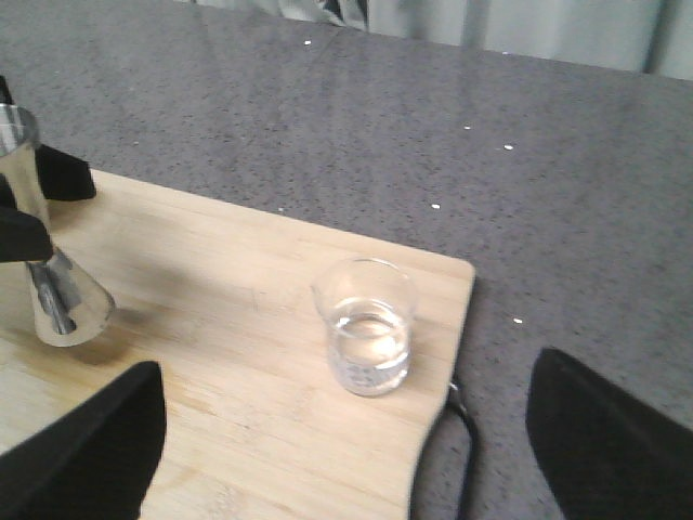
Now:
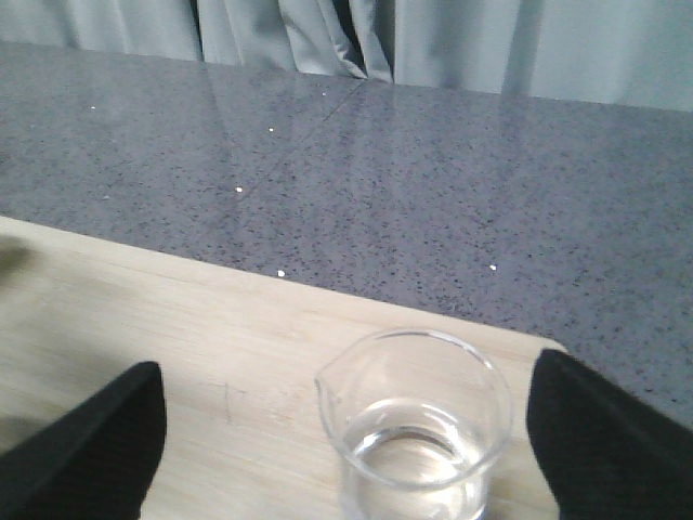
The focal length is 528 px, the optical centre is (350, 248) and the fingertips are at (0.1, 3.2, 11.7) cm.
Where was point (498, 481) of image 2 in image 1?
[419, 344]
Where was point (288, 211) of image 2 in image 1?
[283, 158]
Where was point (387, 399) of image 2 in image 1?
[352, 297]
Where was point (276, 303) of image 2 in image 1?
[280, 234]
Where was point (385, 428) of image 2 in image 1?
[352, 314]
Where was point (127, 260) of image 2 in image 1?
[168, 199]
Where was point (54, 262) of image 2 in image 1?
[114, 200]
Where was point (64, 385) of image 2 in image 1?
[145, 288]
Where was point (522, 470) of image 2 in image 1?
[435, 338]
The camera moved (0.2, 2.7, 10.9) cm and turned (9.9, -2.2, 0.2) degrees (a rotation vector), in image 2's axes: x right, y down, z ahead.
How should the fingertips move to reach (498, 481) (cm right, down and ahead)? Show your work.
Same point in image 1: (419, 344)
Lens distortion: small
Corrected for the turn = (419, 344) rotated by (-9.9, 2.2, -0.2) degrees = (444, 443)
Disparity in x = 444 − 498 = -54 px
Pixels from centre = 444 − 350 = 94 px
Depth = (focal length × move right − pixels from centre × move ahead) / disparity = (528 × 0.2 − 94 × 10.9) / (-54) = (105.6 − 1024.6) / (-54) = -919 / (-54) = 17.0 cm
Right of the camera = (x − centre x) × depth / focal length = (498 − 350) × 17.0 / 528 = 4.8 cm
Down from the camera = (y − centre y) × depth / focal length = (481 − 248) × 17.0 / 528 = 7.5 cm
From the fingertips = (right, down, depth) − fingertips = (4.8, 7.5, 17.0) − (0.1, 3.2, 11.7) = (4.7, 4.3, 5.3) cm
Between the fingers? no
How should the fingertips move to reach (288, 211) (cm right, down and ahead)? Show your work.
Same point in image 1: (283, 158)
Lens distortion: small
Corrected for the turn = (283, 158) rotated by (-9.9, 2.2, -0.2) degrees = (304, 250)
Disparity in y = 250 − 211 = 39 px
Pixels from centre = 250 − 248 = 2 px
Depth = (focal length × move down − pixels from centre × move ahead) / disparity = (528 × 2.7 − 2 × 10.9) / 39 = (1425.6 − 21.8) / 39 = 1403.8 / 39 = 36.0 cm
Right of the camera = (x − centre x) × depth / focal length = (288 − 350) × 36.0 / 528 = -4.2 cm
Down from the camera = (y − centre y) × depth / focal length = (211 − 248) × 36.0 / 528 = -2.5 cm
From the fingertips = (right, down, depth) − fingertips = (-4.2, -2.5, 36.0) − (0.1, 3.2, 11.7) = (-4.3, -5.7, 24.3) cm
Between the fingers? no
